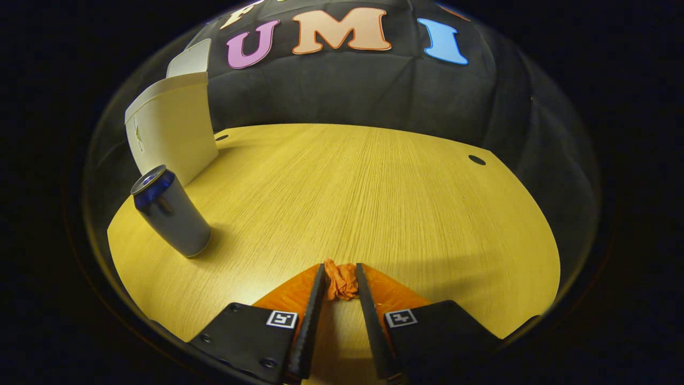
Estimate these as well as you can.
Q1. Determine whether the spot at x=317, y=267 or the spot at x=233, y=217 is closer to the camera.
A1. spot at x=317, y=267

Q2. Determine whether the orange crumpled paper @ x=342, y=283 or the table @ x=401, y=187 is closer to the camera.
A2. orange crumpled paper

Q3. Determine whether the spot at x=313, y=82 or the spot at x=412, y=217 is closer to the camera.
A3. spot at x=412, y=217

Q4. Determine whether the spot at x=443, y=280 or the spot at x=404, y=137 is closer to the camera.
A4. spot at x=443, y=280

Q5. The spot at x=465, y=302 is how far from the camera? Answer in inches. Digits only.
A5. 4.6

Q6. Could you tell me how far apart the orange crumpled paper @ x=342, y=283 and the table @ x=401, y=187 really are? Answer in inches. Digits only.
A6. 7.5

